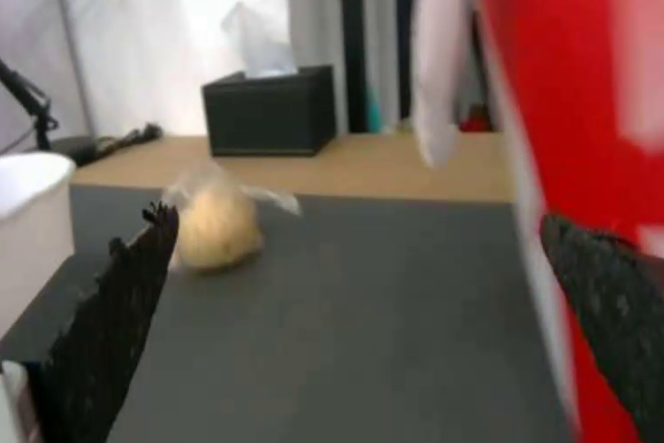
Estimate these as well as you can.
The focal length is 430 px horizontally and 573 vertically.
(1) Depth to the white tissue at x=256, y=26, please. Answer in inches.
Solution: 28.5
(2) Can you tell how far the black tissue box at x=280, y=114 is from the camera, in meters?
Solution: 0.705
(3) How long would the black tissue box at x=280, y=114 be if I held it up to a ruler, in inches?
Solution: 8.8
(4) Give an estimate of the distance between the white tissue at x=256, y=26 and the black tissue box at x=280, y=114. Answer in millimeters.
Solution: 125
